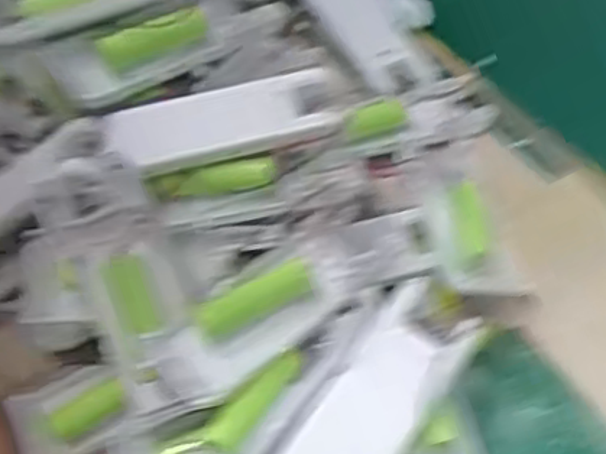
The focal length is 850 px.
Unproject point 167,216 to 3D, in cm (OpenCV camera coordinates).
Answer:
(-5.5, -0.4, 37.3)

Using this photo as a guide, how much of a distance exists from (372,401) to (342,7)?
1.015 ft

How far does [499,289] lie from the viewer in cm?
37.1

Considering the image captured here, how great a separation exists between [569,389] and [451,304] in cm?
6.3

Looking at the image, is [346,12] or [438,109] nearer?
[438,109]

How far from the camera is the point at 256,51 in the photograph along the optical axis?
43.4cm

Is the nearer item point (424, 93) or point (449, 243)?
point (449, 243)

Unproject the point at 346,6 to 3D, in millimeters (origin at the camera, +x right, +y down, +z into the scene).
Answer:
(29, -139, 558)

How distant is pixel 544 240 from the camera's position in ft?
1.306

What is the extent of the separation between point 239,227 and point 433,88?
16.2 centimetres

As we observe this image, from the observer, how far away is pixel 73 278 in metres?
0.375

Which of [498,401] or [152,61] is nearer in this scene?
[498,401]

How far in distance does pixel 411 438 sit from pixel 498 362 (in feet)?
0.200

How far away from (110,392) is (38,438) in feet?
0.132

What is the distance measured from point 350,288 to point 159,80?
0.449 ft

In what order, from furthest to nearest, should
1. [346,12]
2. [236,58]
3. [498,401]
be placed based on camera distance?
[346,12] > [236,58] > [498,401]

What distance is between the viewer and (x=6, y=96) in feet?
1.567

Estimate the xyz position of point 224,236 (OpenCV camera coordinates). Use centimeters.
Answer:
(-3.2, 0.4, 37.3)

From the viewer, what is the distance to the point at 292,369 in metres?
0.334

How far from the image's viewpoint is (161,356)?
34.2 centimetres

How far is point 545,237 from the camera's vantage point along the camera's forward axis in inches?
15.72

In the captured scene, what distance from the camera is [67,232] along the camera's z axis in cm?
36.8

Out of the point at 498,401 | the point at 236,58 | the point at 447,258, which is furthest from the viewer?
the point at 236,58
